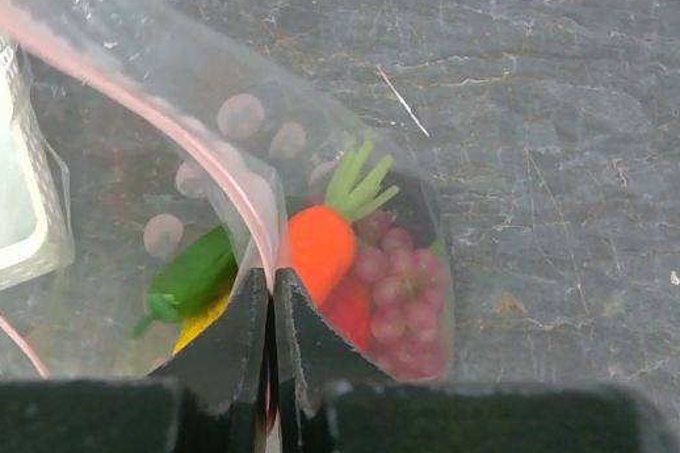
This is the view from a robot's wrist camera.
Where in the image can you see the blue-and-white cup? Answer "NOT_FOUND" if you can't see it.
NOT_FOUND

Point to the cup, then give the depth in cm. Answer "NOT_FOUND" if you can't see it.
NOT_FOUND

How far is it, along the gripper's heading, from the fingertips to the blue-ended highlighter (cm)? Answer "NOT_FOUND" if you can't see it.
NOT_FOUND

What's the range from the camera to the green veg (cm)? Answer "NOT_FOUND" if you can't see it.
29.4 cm

